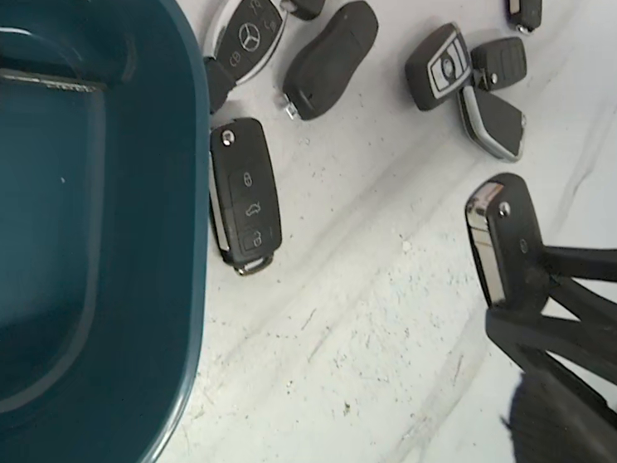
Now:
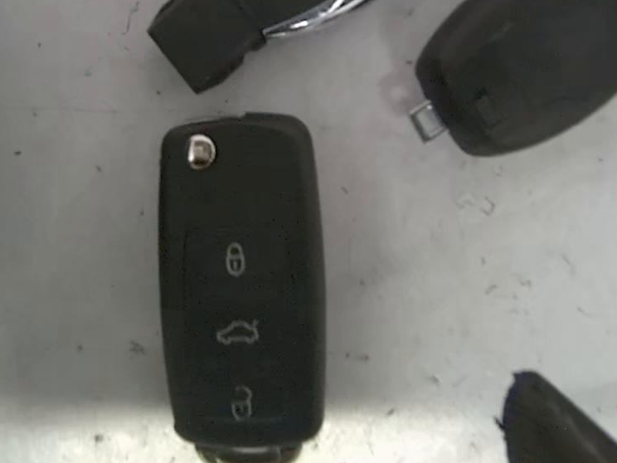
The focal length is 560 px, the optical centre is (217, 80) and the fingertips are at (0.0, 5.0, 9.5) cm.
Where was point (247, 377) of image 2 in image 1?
[258, 228]
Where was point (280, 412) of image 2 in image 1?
[268, 241]
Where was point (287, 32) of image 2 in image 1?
[242, 81]
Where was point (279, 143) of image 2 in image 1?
[253, 130]
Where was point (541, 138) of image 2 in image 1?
[324, 111]
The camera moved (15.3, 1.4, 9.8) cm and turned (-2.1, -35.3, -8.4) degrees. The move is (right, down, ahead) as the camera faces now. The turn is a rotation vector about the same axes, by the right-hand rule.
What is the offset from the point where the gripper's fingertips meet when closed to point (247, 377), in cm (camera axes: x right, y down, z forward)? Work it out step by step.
Match in image 1: (258, 228)
Lens distortion: small
Without the rotation = (258, 228) rotated by (2.1, 35.3, 8.4) degrees = (643, 279)
Shift in x = 643 - 247 = 396 px
Pixels from centre = 643 - 217 = 426 px
Depth = (focal length * move right - pixels from centre * move ahead) / shift = (560 * 15.3 - 426 * 9.8) / 396 = (8568 - 4174.8) / 396 = 4393.2 / 396 = 11.1 cm
Right of the camera ≈ 0.6 cm
Down from the camera ≈ 5.5 cm
From the fingertips = (right, down, depth) - fingertips = (0.6, 5.5, 11.1) - (0.0, 5.0, 9.5) = (0.6, 0.5, 1.6) cm
Is that point where the fingertips would close? maybe
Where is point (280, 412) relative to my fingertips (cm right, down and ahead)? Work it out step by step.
Match in image 1: (268, 241)
Lens distortion: small
Without the rotation = (268, 241) rotated by (2.1, 35.3, 8.4) degrees = (655, 299)
Shift in x = 655 - 280 = 375 px
Pixels from centre = 655 - 217 = 438 px
Depth = (focal length * move right - pixels from centre * move ahead) / shift = (560 * 15.3 - 438 * 9.8) / 375 = (8568 - 4292.4) / 375 = 4275.6 / 375 = 11.4 cm
Right of the camera ≈ 1.3 cm
Down from the camera ≈ 6.3 cm
From the fingertips = (right, down, depth) - fingertips = (1.3, 6.3, 11.4) - (0.0, 5.0, 9.5) = (1.3, 1.3, 1.9) cm
Is that point where the fingertips would close? no
